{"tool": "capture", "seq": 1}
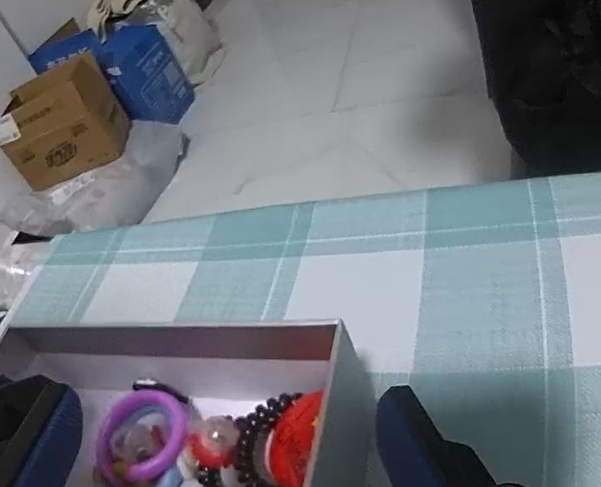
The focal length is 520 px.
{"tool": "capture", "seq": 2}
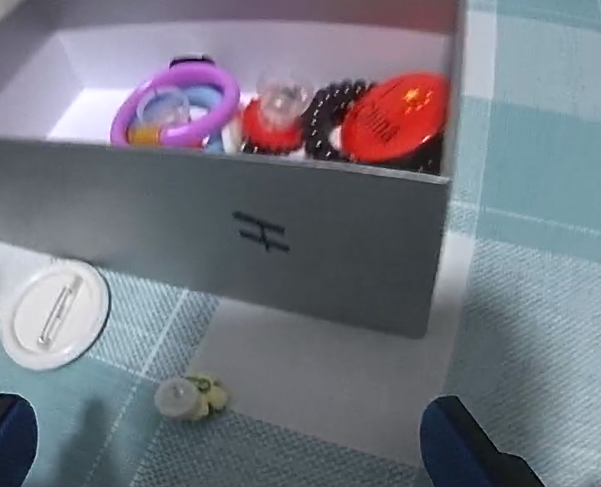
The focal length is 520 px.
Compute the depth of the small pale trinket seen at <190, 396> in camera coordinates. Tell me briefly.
I'd estimate 12.9 cm.
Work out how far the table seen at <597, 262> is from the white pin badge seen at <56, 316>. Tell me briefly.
Roughly 17.9 cm in a straight line.
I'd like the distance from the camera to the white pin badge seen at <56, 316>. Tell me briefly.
It's about 15.7 cm away.
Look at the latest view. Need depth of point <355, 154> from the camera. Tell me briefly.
Roughly 16.4 cm.
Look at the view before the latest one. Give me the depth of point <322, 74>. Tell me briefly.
Maybe 137.3 cm.
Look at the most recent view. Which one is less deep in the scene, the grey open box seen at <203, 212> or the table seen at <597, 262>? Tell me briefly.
Looks like the grey open box.
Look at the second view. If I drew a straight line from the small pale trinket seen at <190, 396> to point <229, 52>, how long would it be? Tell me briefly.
Straight line: 13.6 cm.
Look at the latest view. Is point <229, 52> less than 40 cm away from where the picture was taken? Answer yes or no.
yes
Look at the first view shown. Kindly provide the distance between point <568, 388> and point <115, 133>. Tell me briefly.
Roughly 112.4 cm in a straight line.
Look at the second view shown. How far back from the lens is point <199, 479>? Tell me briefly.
12.5 cm or so.
